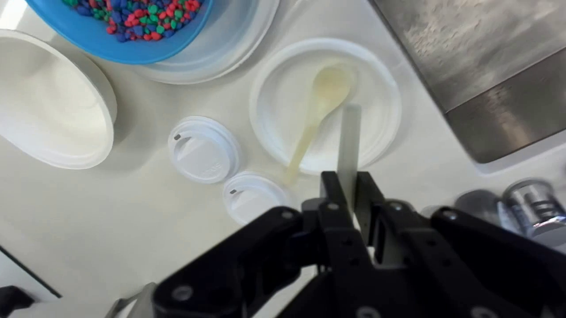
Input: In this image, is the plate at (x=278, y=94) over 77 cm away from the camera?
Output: Nope
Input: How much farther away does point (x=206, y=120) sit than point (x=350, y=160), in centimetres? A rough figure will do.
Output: 21 cm
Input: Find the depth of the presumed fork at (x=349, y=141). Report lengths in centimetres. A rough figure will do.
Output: 16 cm
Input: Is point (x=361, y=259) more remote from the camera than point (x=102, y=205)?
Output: Nope
